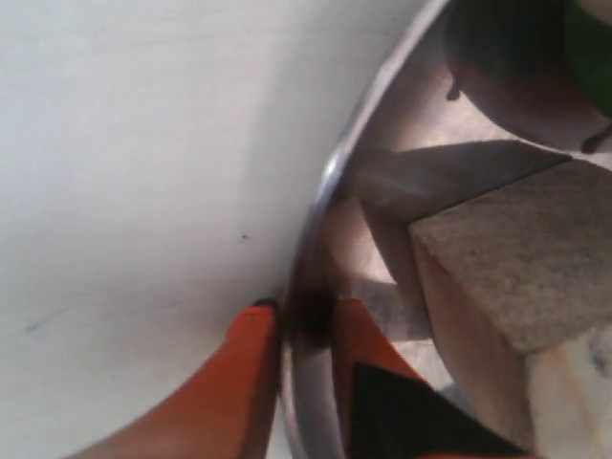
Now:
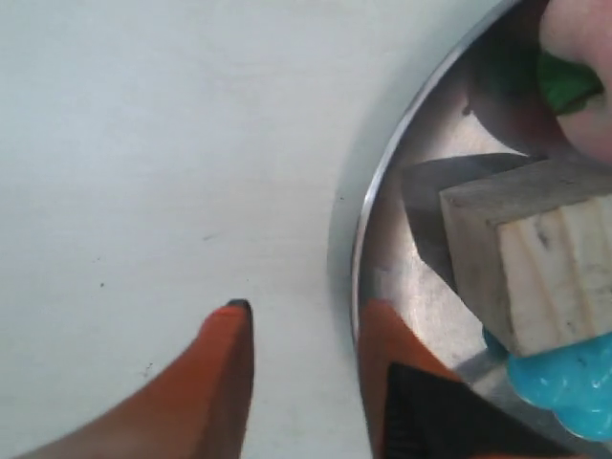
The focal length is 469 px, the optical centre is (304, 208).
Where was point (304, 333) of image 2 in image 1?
hidden
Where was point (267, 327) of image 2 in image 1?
hidden
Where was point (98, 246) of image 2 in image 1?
out of view
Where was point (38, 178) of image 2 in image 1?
out of view
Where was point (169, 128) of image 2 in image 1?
out of view
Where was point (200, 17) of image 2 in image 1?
out of view
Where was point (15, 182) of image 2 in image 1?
out of view
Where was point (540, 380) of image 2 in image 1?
hidden
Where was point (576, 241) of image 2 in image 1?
out of view
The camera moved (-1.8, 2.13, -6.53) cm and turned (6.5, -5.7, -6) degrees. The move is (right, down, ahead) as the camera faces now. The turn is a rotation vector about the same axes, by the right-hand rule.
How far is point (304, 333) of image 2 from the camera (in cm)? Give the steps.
Match in image 1: hidden, so can't triangulate
Estimated depth ~ 20.6 cm
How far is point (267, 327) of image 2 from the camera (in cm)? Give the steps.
Match in image 1: hidden, so can't triangulate
Estimated depth ~ 20.3 cm
